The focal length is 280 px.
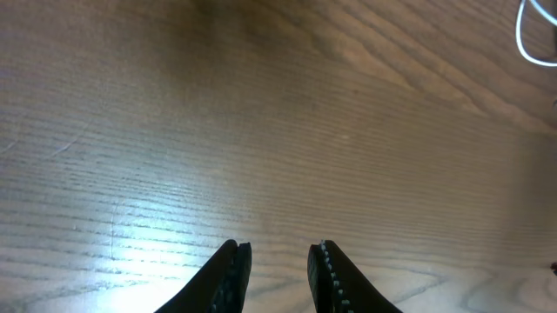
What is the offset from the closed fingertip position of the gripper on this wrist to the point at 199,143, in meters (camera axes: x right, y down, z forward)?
(-0.053, -0.042, 0.093)

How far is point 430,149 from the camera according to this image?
0.266m

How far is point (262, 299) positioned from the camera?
0.765 ft

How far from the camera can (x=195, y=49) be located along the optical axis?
17.5 centimetres

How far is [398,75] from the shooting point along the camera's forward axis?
0.234 m

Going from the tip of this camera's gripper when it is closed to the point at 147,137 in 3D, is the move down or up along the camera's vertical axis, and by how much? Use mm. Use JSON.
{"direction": "up", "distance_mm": 46}

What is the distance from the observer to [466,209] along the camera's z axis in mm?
304

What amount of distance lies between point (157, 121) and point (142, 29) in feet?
0.176

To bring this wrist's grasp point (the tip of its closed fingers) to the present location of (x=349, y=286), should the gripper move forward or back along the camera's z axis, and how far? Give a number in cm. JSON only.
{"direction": "back", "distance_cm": 3.1}

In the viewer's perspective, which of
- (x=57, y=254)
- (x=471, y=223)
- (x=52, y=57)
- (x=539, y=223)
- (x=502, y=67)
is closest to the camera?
(x=52, y=57)

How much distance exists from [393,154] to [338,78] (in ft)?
0.288

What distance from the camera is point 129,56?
0.163 meters

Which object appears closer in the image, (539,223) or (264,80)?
(264,80)

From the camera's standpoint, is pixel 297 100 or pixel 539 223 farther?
pixel 539 223

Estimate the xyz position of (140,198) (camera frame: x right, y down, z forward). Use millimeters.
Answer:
(-90, 27, 182)

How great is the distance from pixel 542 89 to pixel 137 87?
0.400 m

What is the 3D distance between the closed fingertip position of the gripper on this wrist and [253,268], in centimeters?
14.1

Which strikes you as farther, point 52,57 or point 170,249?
point 170,249

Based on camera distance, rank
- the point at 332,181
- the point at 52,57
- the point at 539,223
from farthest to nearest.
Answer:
the point at 539,223, the point at 332,181, the point at 52,57

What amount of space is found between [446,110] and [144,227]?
0.271 meters

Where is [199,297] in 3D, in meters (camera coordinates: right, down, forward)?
(-0.017, 0.030, 0.060)

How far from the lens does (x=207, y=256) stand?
20.7 centimetres

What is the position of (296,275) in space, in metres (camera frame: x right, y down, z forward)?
(0.013, 0.101, 0.240)

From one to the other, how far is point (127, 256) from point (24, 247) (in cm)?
5.5

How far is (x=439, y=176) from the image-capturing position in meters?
0.278

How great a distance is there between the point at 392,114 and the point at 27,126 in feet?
0.823

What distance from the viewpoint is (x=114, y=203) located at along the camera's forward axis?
0.177 meters
